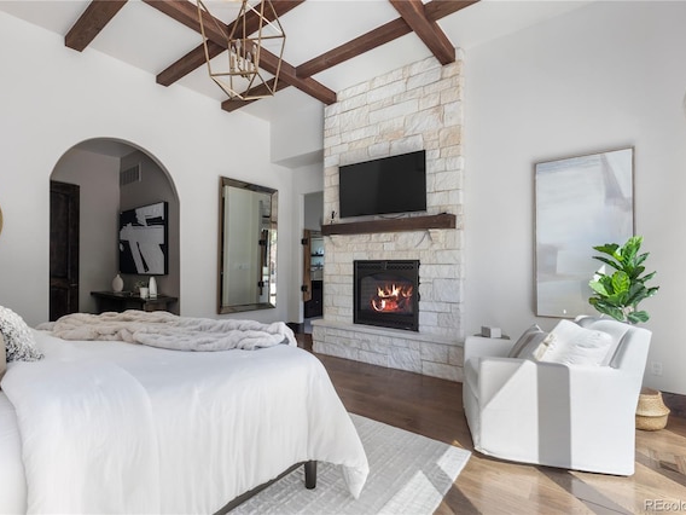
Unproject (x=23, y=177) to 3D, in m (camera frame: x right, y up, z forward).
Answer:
(-2.83, 0.71, 3.19)

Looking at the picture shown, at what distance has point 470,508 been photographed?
1.69m

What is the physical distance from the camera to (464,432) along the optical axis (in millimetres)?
2486

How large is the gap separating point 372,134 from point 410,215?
1.11 meters

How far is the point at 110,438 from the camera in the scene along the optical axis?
1030mm

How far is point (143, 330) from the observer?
6.51 ft

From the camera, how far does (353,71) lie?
4.23m

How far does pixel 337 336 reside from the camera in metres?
4.50

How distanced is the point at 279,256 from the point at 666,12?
488cm

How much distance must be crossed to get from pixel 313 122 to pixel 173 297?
2.98 m

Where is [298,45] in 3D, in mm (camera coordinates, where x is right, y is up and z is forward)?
(-441, 2105, 3633)

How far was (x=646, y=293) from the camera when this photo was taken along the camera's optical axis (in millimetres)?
2529

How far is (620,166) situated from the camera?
9.88 feet

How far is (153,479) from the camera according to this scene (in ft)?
3.61

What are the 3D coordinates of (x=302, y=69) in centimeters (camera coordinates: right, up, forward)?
(-45, 206, 402)

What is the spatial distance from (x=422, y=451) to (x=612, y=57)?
3.44m

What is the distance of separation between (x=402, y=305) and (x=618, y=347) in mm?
2252

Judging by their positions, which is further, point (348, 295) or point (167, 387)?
point (348, 295)

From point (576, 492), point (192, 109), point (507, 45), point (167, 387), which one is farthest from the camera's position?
point (192, 109)

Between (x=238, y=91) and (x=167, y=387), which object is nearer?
(x=167, y=387)

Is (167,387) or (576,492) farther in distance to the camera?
(576,492)

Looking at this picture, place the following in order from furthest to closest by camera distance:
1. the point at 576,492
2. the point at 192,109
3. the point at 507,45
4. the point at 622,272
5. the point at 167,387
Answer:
the point at 192,109 → the point at 507,45 → the point at 622,272 → the point at 576,492 → the point at 167,387

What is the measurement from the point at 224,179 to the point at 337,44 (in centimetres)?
223
